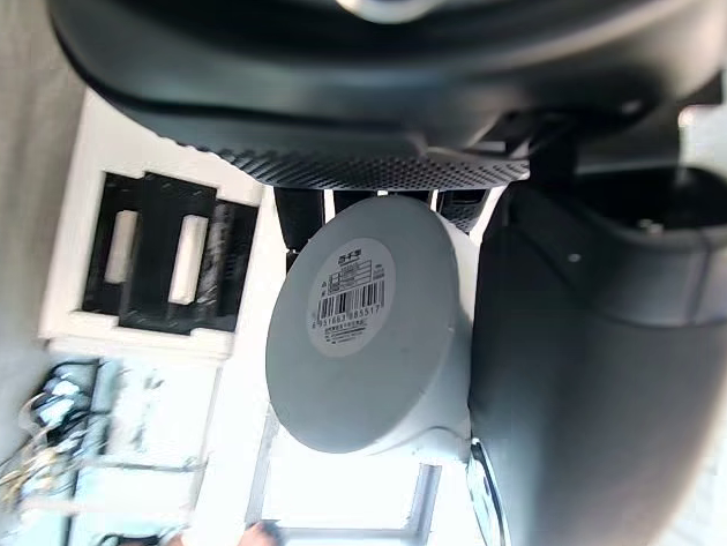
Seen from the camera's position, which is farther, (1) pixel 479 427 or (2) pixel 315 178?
(2) pixel 315 178

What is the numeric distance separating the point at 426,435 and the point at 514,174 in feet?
0.194

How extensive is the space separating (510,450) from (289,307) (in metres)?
0.075

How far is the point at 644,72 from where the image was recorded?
0.132ft

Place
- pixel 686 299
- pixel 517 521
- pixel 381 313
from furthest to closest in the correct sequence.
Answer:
pixel 381 313 > pixel 517 521 > pixel 686 299

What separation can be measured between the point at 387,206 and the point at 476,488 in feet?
0.238

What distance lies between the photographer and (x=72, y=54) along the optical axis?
0.160ft

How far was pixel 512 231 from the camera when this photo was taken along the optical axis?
5.6 cm

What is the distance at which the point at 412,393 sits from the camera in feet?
0.222

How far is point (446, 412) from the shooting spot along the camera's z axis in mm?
68

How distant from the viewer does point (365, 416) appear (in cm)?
7.4

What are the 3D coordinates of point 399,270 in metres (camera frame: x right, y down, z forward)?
(0.009, -0.001, 0.084)

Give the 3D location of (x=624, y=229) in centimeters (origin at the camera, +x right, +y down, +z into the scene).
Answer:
(3.0, -0.5, 3.9)

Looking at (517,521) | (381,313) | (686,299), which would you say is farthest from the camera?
(381,313)

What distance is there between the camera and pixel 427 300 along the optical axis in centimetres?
7.4

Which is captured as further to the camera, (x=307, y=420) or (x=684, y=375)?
(x=307, y=420)

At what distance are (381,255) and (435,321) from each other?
0.090ft

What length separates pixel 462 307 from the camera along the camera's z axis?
68mm

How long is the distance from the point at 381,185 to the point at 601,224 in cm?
6.0

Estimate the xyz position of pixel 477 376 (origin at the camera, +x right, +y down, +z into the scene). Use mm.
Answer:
(23, 21, 67)

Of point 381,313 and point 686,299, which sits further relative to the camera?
point 381,313

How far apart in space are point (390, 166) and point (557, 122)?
0.036m

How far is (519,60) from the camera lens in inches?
1.63
